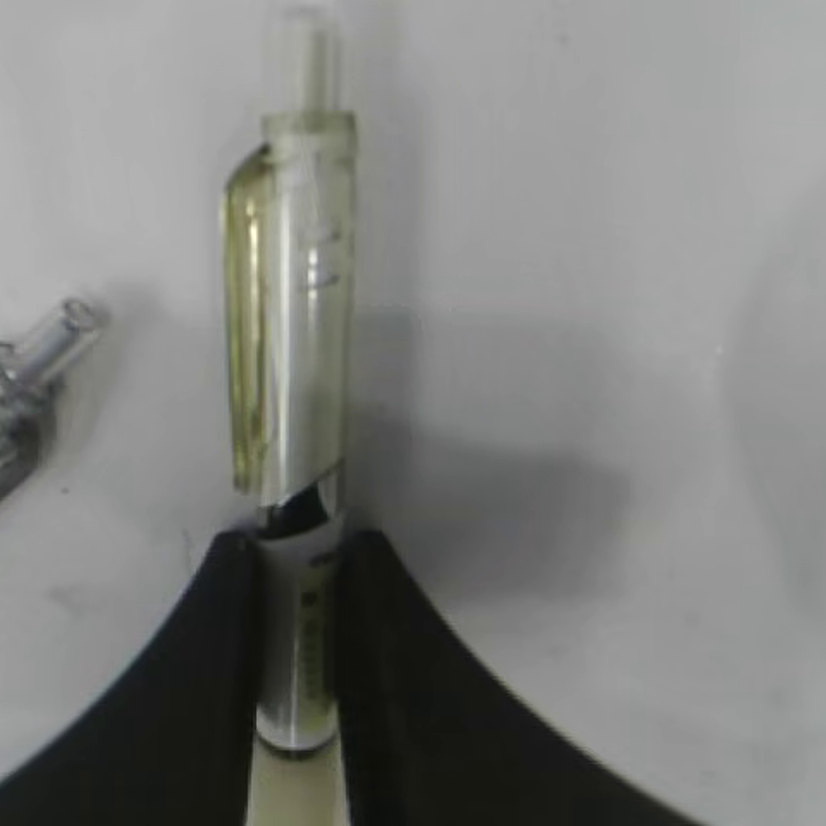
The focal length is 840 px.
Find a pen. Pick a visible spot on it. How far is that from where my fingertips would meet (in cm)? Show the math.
Where the fingertips would meet: at (294, 557), depth ~ 12.1 cm
Pen: at (289, 207), depth ~ 9.5 cm
Ahead = object depth - fingertip depth = 9.5 - 12.1 = -2.6 cm
Right of the fingertips ~ 0.0 cm
Down from the fingertips ~ -4.5 cm
Distance = sqrt(ahead**2 + right**2 + down**2) = sqrt((-2.6)**2 + 0.0**2 + (-4.5)**2) = 5.2 cm
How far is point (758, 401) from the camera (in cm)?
11.1
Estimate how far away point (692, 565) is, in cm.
11.8
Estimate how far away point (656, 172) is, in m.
0.10
